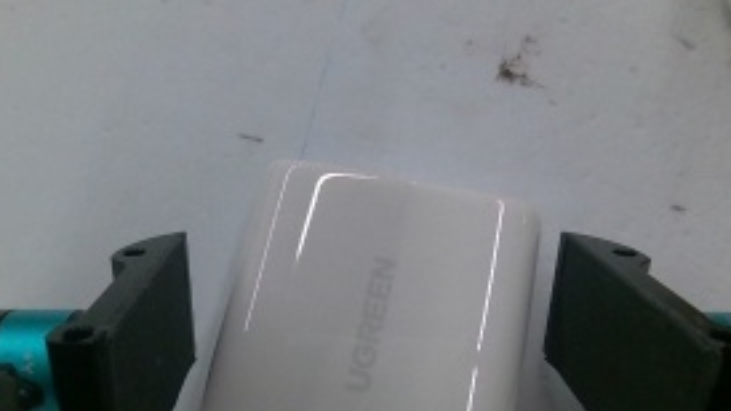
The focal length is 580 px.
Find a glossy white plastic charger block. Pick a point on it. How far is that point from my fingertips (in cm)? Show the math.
Where the fingertips would meet: at (373, 299), depth ≈ 11.2 cm
Glossy white plastic charger block: at (361, 388), depth ≈ 8.4 cm
Forward = object depth - fingertip depth = 8.4 - 11.2 = -2.8 cm
Right of the fingertips ≈ -0.4 cm
Down from the fingertips ≈ 1.1 cm
Straight-line distance = sqrt(forward^2 + right^2 + down^2) = sqrt((-2.8)^2 + (-0.4)^2 + 1.1^2) = 3.0 cm
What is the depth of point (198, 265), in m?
0.118
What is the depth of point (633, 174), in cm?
11.6
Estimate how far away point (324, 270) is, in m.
0.089
